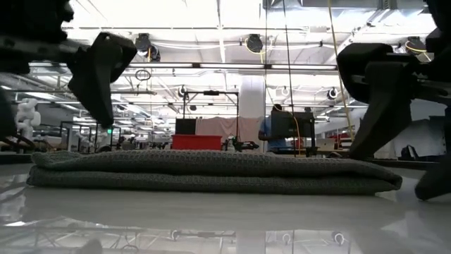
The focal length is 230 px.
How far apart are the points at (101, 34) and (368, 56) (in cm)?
24.1
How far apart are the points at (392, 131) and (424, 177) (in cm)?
6.2
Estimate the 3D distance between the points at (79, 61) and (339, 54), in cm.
24.0
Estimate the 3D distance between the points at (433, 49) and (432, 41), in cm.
0.6
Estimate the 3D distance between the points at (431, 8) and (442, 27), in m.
0.019
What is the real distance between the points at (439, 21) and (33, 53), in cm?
30.4
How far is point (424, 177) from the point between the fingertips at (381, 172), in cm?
2.3
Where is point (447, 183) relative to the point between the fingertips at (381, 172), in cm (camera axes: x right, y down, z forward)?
2.0, 0.2, -2.2
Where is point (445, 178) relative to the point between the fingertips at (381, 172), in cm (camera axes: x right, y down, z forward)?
1.7, -0.2, -2.5
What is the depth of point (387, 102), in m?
0.164
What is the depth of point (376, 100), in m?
0.171
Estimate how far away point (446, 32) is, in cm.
15.5
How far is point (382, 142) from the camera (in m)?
0.173
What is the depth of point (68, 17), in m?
0.195
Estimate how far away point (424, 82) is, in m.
0.171
